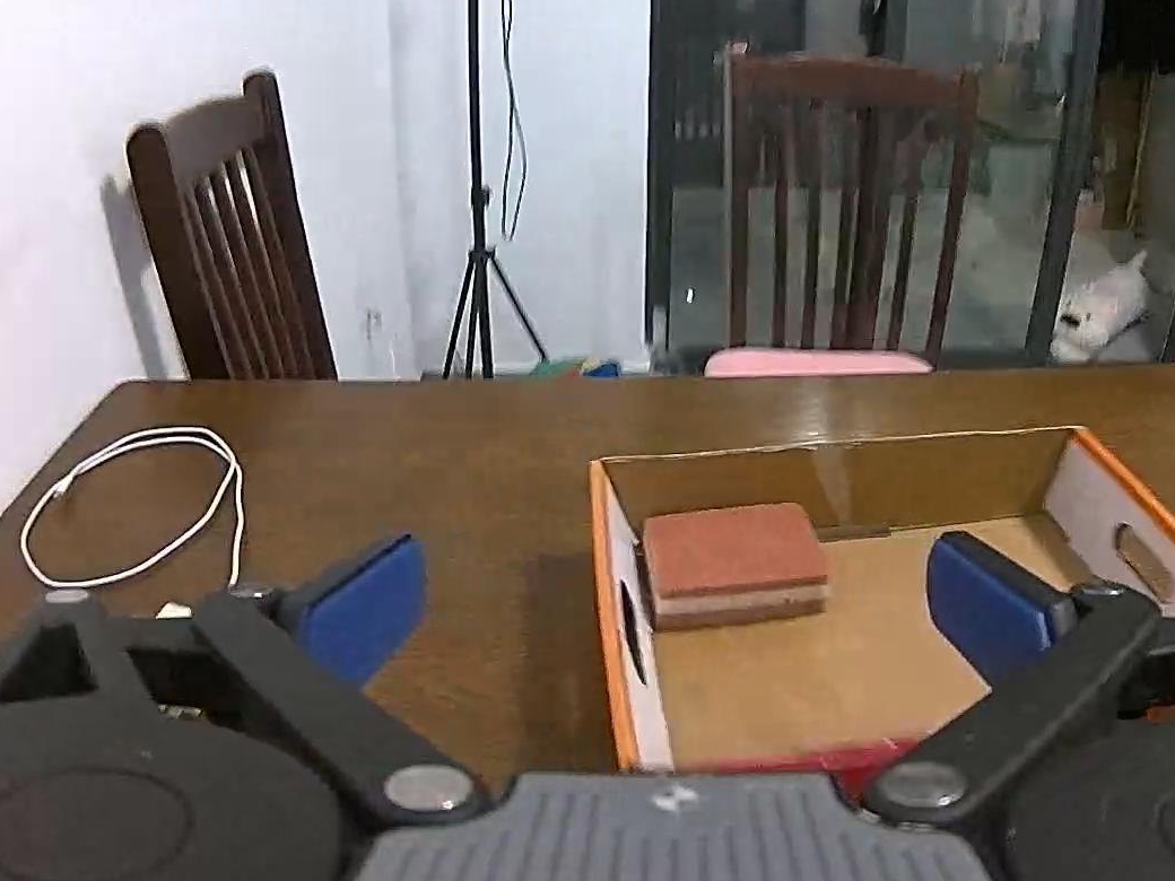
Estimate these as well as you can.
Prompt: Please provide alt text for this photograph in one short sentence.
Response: A robotic gripper with blue finger pads faces a wooden table bearing an open box and a white cable.

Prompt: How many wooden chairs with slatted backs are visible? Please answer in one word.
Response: Two

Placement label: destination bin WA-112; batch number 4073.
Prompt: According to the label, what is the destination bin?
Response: The destination bin is WA-112.

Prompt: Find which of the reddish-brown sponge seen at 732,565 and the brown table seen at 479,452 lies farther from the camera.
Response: In this photo, of the reddish-brown sponge seen at 732,565 and the brown table seen at 479,452, the more distant one is the brown table.

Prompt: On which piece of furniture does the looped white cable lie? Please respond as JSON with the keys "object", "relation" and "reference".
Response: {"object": "white cable", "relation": "on", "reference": "table"}

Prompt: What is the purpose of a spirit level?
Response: A spirit level is used to check whether a surface is perfectly horizontal or vertical.

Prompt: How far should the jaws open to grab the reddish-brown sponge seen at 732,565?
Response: The estimated width of the reddish-brown sponge seen at 732,565 is 100 millimetres.

